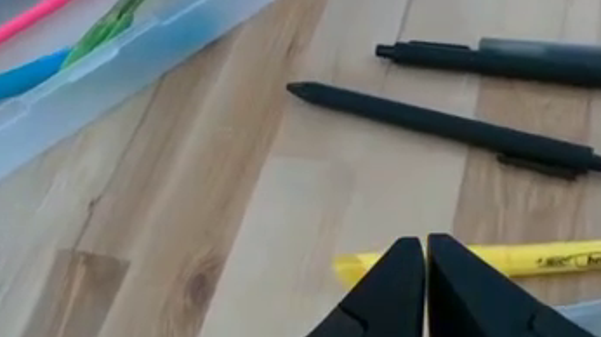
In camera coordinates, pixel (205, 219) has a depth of twenty-five centimetres.
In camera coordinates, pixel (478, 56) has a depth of twenty-four centimetres.
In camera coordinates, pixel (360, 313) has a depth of seven centimetres.
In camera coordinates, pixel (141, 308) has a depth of twenty-three centimetres.
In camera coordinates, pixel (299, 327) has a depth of twenty-one centimetres.
